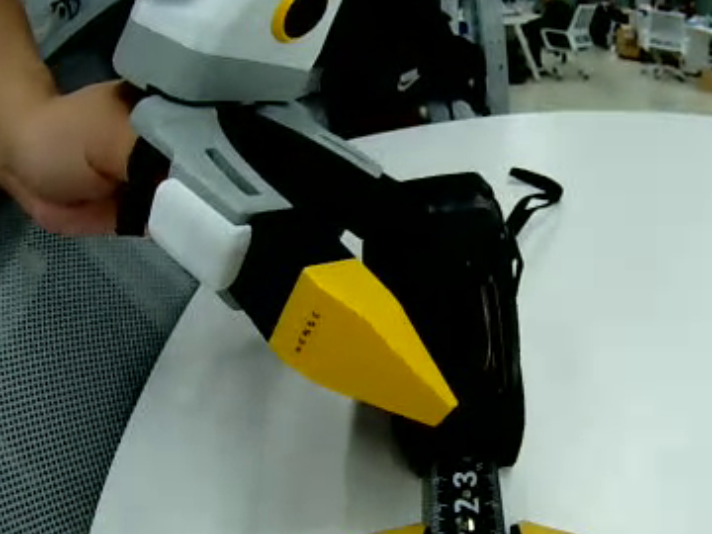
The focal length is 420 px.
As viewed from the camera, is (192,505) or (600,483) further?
(192,505)

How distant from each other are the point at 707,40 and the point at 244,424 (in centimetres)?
447.6

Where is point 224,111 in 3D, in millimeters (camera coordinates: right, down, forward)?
(-46, -51, 129)

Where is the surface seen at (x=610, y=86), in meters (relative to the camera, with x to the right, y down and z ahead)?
(1.931, -1.564, 2.730)

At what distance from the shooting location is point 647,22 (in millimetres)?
2858

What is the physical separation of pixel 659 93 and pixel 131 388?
11.925 ft

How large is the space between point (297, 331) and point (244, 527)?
10.1 centimetres

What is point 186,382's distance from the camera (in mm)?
223

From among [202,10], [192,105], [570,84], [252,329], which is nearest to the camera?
[202,10]

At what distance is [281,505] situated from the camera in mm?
145

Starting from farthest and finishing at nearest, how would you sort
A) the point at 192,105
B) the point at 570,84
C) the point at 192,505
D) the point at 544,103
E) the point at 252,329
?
the point at 570,84
the point at 544,103
the point at 252,329
the point at 192,505
the point at 192,105

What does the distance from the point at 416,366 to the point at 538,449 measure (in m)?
0.07

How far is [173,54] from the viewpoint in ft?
0.32

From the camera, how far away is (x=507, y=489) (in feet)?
0.41

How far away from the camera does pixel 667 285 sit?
0.559ft

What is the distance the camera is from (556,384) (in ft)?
0.49

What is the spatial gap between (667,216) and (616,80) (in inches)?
145.71

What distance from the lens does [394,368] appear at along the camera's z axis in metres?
0.10

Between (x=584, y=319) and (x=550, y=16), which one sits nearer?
(x=584, y=319)

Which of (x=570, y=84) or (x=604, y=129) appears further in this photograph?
(x=570, y=84)

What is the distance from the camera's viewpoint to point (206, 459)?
17.3cm

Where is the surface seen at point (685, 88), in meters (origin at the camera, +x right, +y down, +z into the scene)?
(2.669, -1.703, 2.564)

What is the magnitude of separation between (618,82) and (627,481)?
377.8 centimetres
